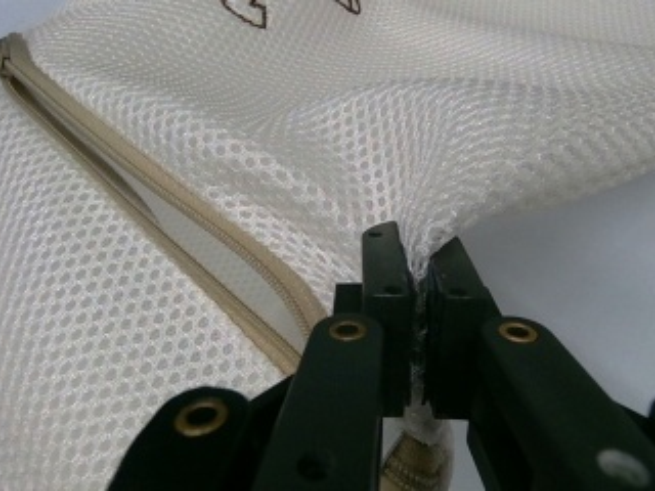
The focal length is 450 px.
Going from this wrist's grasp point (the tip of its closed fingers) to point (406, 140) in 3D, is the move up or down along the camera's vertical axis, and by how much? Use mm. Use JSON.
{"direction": "up", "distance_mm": 38}

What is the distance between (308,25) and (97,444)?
20.7 cm

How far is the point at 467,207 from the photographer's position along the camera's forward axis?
0.098 meters

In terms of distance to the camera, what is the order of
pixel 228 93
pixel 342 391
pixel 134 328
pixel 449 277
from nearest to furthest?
pixel 342 391 < pixel 449 277 < pixel 134 328 < pixel 228 93

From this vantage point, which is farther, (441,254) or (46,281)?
(46,281)

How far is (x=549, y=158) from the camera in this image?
0.338 ft

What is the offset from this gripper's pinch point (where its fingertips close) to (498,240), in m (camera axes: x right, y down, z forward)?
(0.052, -0.009, 0.067)

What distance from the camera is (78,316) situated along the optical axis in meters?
0.122

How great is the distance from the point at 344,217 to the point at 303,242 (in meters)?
0.012

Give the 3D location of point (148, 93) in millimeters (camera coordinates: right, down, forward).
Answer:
(-63, -54, 163)

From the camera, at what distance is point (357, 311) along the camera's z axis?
8.5cm

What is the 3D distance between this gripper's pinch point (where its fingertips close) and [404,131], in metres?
0.047

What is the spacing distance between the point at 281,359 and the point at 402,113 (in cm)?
8.4

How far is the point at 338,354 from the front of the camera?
0.215ft

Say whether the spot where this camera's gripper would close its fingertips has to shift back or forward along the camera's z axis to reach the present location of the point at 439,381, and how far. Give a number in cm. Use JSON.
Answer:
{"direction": "back", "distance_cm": 3.3}

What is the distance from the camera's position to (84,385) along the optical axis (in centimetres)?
10.9

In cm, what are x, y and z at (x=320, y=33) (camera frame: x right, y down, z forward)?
(-0.3, -10.9, 23.0)

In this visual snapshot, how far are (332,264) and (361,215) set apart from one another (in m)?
0.017

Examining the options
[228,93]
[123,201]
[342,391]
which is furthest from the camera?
[228,93]

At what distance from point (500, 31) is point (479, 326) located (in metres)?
0.193

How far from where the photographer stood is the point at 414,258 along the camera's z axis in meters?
0.095

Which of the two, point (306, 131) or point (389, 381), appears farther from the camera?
point (306, 131)

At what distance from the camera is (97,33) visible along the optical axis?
0.203 metres

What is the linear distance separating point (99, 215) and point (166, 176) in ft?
0.077

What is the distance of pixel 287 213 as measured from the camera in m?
0.122

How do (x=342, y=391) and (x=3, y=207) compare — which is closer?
(x=342, y=391)

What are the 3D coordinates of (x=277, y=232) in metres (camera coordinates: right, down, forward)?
(-0.013, -0.004, 0.119)
